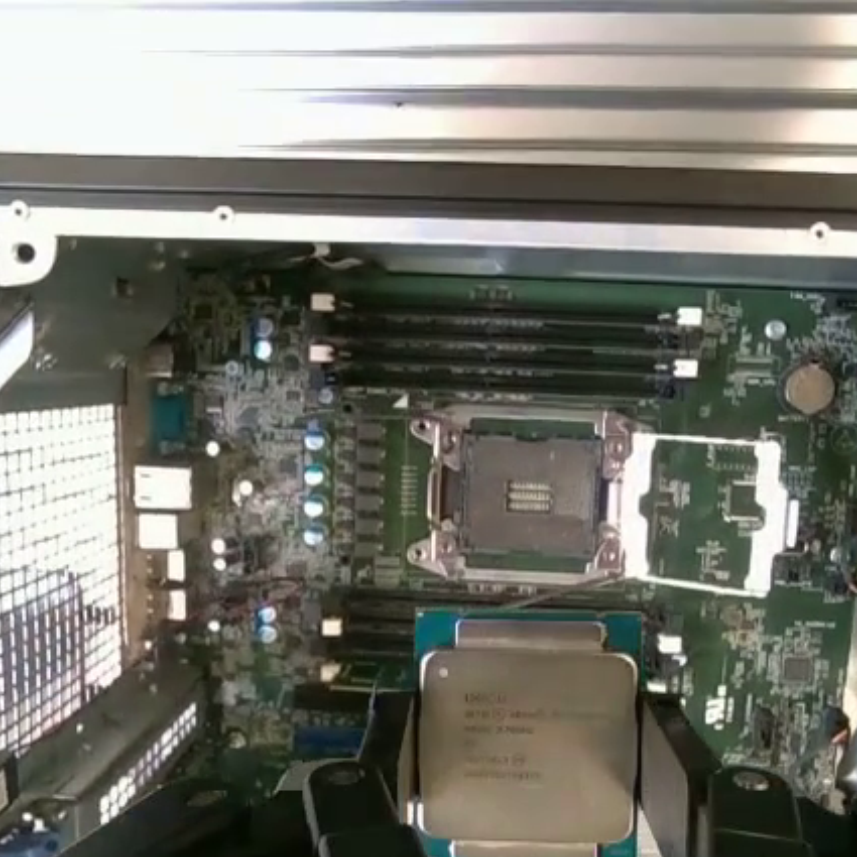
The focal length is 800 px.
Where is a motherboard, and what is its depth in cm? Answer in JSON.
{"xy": [416, 442], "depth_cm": 34.3}
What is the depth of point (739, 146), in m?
0.178
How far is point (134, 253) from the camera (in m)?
0.255
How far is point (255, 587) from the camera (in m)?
0.354
